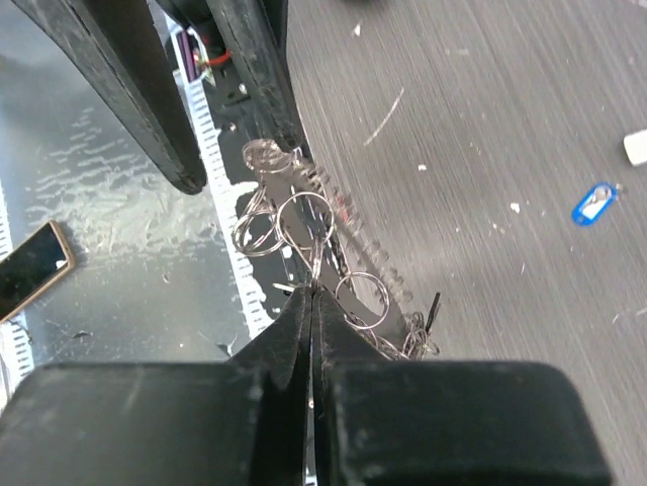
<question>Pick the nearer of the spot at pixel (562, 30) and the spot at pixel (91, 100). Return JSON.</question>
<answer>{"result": "spot at pixel (562, 30)"}</answer>
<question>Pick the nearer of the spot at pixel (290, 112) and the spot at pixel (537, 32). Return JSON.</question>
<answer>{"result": "spot at pixel (290, 112)"}</answer>
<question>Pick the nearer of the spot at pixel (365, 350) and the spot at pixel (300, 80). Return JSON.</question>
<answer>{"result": "spot at pixel (365, 350)"}</answer>
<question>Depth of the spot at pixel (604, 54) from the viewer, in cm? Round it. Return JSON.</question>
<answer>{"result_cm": 41}</answer>
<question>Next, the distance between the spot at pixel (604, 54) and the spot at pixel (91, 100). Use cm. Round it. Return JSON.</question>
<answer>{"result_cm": 65}</answer>
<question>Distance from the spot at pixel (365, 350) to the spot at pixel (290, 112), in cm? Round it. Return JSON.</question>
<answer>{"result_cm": 6}</answer>
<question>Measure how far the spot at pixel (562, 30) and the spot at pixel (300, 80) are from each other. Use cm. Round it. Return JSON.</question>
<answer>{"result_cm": 29}</answer>
